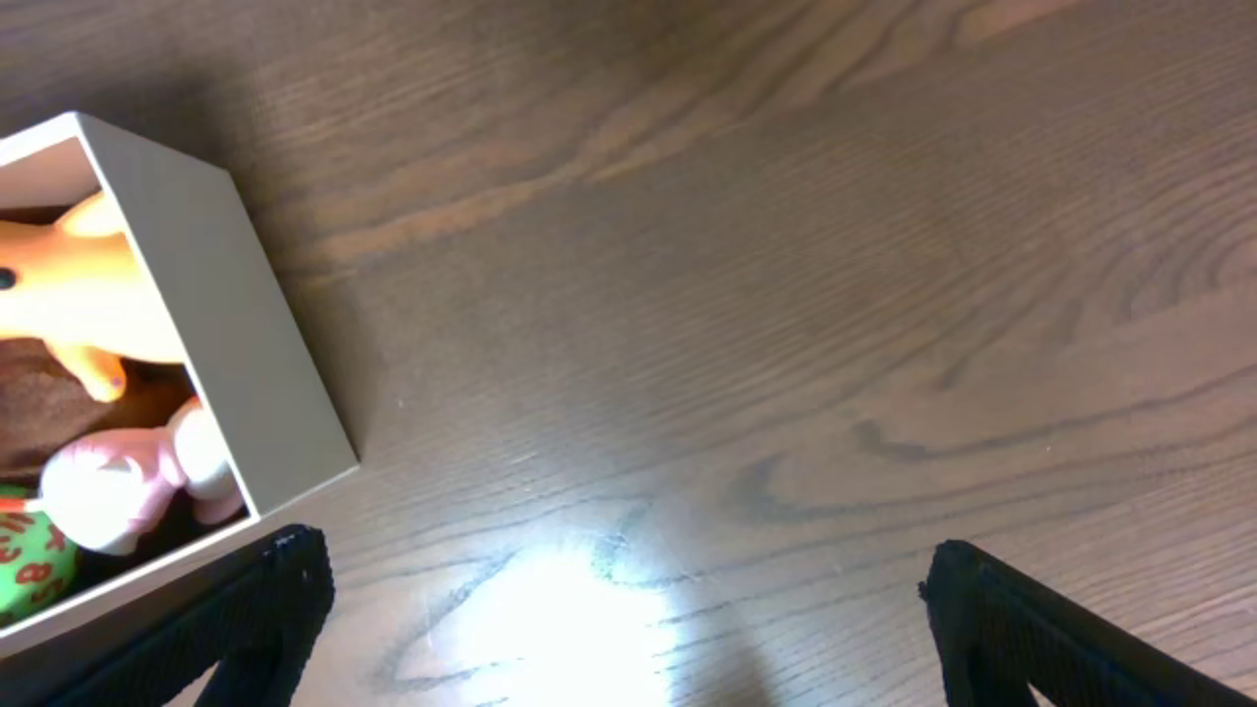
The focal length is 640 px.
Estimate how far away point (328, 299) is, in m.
0.361
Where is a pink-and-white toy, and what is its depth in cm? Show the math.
Position in the image: (114, 474)
Endpoints: (111, 431), (146, 531)
Size in the image = √((146 − 111)² + (531 − 431)²) = 106 px
Physical size ≈ 5.0 cm
Depth = focal length × physical size ÷ size in the image = 640 × 5.0 ÷ 106 = 30.2 cm
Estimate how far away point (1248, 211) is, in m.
0.358
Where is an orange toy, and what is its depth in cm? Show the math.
Position in the image: (81, 301)
Endpoints: (37, 227), (118, 397)
Size in the image = √((118 − 37)² + (397 − 227)²) = 188 px
Physical size ≈ 8.7 cm
Depth = focal length × physical size ÷ size in the image = 640 × 8.7 ÷ 188 = 29.6 cm
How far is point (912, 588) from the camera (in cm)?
36.3
